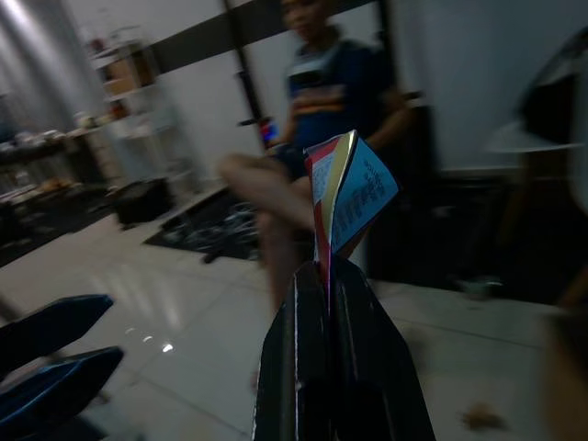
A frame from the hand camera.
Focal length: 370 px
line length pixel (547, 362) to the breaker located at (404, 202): Can't see any breaker.
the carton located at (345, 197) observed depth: 0.116 m.
